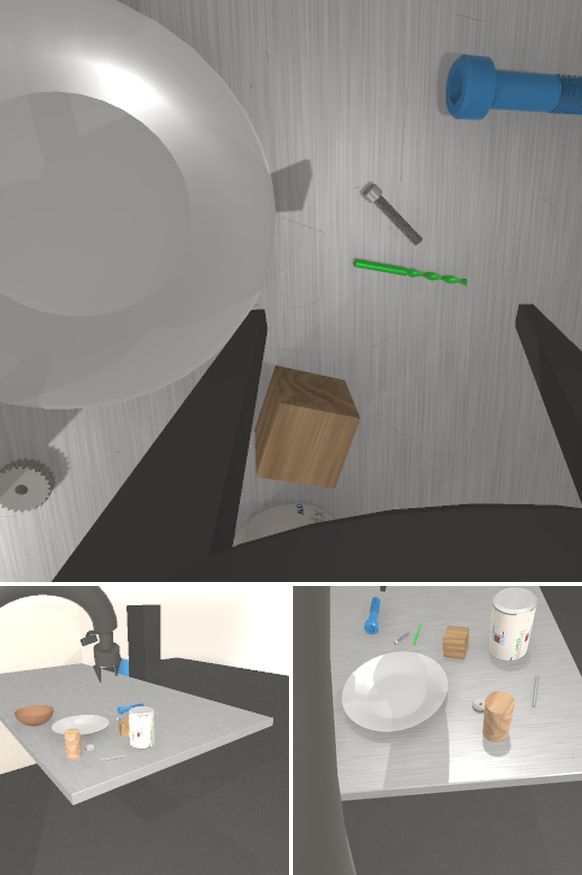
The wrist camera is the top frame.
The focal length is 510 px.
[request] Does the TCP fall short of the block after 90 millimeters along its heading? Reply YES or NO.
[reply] NO
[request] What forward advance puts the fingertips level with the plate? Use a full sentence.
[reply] Projected onto the approach axis, the distance from the fingertips to the plate comes to 130 millimeters.
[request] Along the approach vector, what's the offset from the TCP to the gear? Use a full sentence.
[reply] The gripper's remaining advance to be level with the gear is 67 millimeters.
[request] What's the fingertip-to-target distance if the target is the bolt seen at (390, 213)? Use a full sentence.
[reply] The distance separating the bolt seen at (390, 213) from the fingertips is 159 millimeters.
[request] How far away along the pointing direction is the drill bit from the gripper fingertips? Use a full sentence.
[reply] Projected onto the approach axis, the distance from the fingertips to the drill bit comes to 142 millimeters.
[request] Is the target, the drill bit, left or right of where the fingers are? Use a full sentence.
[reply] The side of the gripper that the drill bit is on is the right.
